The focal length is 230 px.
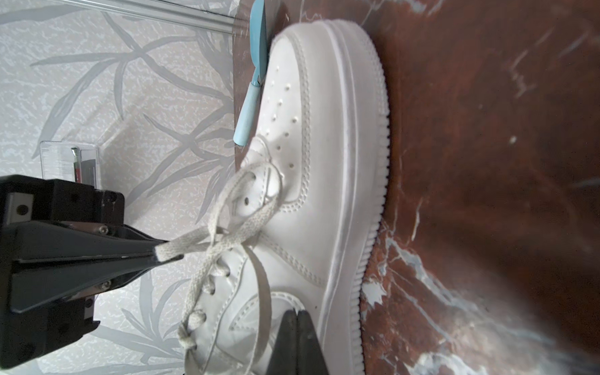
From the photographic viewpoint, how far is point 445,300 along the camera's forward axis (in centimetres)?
9.9

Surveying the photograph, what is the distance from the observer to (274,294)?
0.11m

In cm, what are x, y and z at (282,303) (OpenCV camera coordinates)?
(-0.9, 5.5, 11.4)

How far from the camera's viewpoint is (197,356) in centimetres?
11.8

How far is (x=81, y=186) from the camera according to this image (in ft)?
0.54

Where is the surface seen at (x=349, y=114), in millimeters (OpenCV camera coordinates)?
(23, -32, 110)

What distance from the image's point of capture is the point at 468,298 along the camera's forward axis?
0.296 ft

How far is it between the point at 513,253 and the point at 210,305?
0.13m

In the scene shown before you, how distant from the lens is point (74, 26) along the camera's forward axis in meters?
0.51

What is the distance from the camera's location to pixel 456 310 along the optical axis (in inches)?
3.72

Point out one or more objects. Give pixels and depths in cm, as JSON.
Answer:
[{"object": "shoe", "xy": [327, 161], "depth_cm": 10.9}]

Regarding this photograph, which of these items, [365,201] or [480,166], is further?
[365,201]

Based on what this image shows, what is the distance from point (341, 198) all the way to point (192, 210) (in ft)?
2.11

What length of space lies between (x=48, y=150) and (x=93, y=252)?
49.6 centimetres

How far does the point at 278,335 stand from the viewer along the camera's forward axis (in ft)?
0.25

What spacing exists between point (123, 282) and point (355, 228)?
0.17 metres

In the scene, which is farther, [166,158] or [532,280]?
[166,158]

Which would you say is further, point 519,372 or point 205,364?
point 205,364
